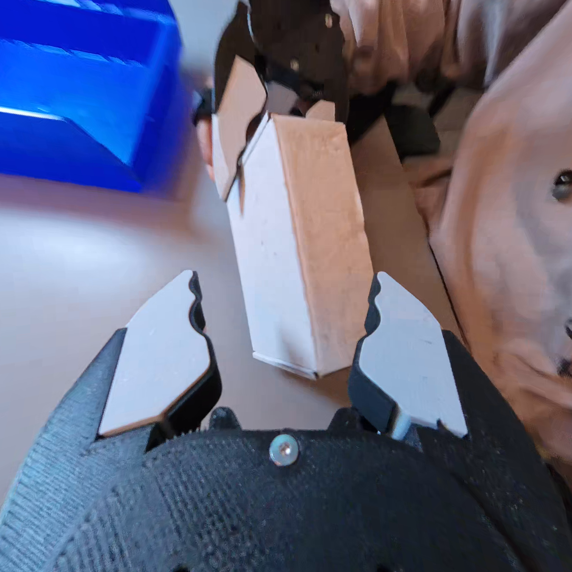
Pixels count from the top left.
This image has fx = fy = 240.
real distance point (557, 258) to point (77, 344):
0.435 m.
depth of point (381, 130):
0.324 m.
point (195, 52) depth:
0.328 m.
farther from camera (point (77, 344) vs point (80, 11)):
Point (80, 11).
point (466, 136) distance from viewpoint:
0.255 m.
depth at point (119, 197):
0.268 m.
